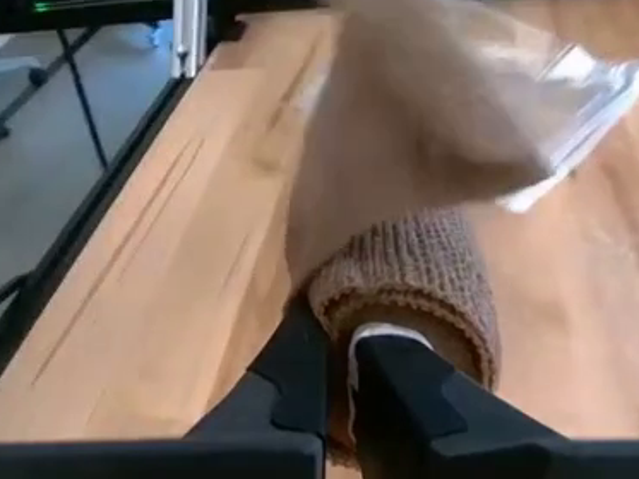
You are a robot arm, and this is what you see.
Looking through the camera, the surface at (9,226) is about 151.3 cm away.
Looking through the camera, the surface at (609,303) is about 22.2 cm away.
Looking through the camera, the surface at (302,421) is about 6.2 cm away.
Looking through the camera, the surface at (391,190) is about 11.2 cm away.
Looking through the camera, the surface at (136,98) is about 192.9 cm away.
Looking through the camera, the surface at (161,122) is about 36.2 cm away.
